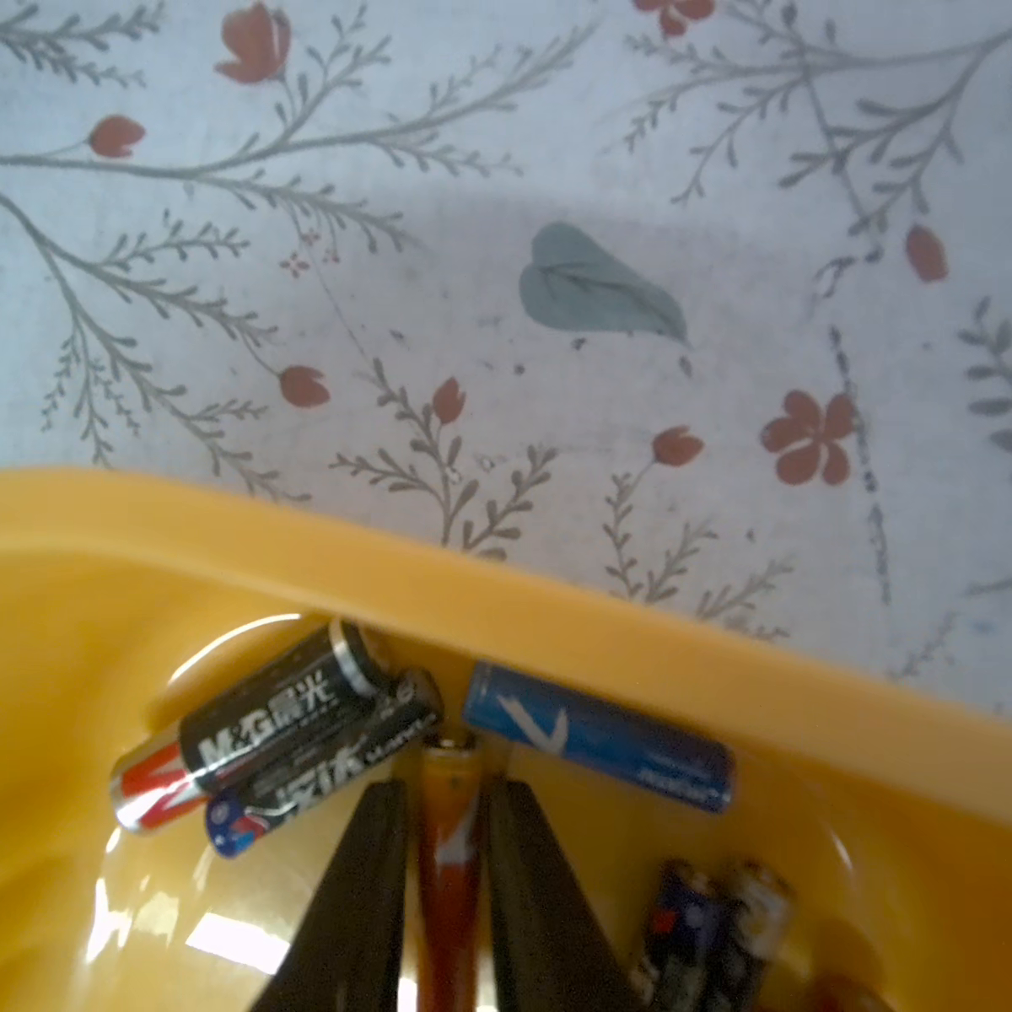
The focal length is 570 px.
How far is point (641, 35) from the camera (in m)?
0.109
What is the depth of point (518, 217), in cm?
10.9
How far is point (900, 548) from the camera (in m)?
0.100
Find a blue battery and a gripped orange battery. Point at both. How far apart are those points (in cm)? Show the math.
Blue battery: pixel (598, 736), depth ≈ 9.1 cm
Gripped orange battery: pixel (446, 842), depth ≈ 8.8 cm
Gap across the image ≈ 2.8 cm
Depth gap = 9.1 - 8.8 = 0.3 cm
Straight-line distance = √(gap across the image² + depth gap²) = √(2.8² + 0.3²) = 2.8 cm
